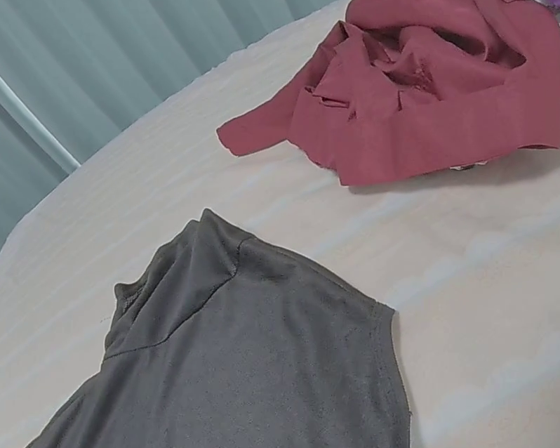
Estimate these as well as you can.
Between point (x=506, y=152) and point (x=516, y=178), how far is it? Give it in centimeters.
4.0 centimeters
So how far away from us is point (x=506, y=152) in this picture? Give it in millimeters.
189 millimeters
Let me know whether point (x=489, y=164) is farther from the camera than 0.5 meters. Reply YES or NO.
NO
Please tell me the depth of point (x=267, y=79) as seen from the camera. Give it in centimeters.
68.0 centimeters
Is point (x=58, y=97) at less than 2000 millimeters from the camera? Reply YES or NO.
YES
